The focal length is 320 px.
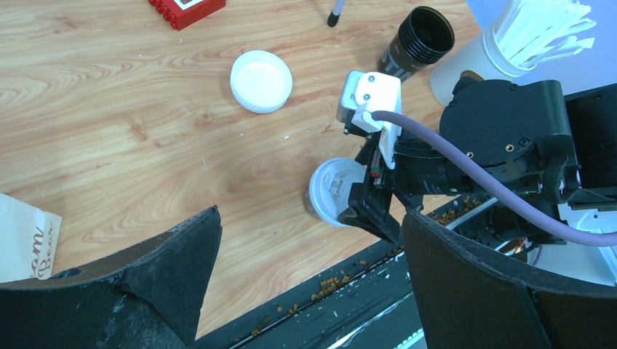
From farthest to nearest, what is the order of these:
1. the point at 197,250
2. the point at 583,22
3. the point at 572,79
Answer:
the point at 572,79 > the point at 583,22 > the point at 197,250

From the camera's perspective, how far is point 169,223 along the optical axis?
413mm

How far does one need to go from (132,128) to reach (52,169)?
0.342 feet

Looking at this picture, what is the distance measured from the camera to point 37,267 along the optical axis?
310 mm

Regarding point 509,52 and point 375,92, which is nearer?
point 375,92

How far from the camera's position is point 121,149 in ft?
1.361

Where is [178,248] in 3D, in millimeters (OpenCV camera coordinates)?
(-44, 23, 101)

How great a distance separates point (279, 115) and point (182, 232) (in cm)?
41.8

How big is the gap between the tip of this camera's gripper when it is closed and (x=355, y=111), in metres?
0.125

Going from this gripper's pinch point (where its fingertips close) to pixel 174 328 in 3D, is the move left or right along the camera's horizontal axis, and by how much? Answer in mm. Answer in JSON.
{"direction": "left", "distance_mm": 43}

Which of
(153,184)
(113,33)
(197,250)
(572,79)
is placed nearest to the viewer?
(197,250)

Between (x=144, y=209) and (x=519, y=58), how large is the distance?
0.611 m

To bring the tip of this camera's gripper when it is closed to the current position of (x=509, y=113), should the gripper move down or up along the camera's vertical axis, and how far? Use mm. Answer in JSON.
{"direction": "up", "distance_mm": 56}

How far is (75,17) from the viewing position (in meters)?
0.437

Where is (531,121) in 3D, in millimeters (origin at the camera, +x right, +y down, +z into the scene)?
(124, -32, 178)

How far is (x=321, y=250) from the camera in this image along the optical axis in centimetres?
47.5

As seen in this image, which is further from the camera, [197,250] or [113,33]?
[113,33]

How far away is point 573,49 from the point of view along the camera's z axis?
1.579 feet

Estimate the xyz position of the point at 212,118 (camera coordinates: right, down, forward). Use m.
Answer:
(-0.152, -0.089, 0.468)

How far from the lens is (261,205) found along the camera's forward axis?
461mm

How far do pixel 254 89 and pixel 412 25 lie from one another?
29.4cm

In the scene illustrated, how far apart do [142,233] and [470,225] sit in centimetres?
54.1

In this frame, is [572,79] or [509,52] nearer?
[509,52]

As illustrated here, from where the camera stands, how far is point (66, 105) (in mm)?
406

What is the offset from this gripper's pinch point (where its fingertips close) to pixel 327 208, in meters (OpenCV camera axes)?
(0.017, 0.020, 0.232)

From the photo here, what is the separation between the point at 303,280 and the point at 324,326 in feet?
0.235

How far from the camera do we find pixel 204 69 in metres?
0.484
